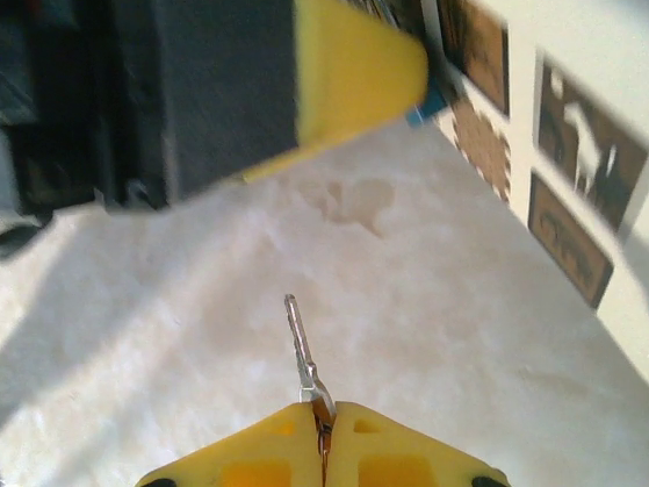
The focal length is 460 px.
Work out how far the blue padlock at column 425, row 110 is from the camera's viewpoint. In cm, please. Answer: That's 12.6 centimetres.
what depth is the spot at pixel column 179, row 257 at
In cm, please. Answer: Its depth is about 28.4 centimetres.
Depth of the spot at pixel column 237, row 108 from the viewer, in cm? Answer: Roughly 10.2 centimetres.
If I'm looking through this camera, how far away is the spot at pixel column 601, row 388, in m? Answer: I'd say 0.145 metres.
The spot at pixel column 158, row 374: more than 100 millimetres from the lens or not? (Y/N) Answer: Y.
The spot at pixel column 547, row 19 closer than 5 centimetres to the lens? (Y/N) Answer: N.
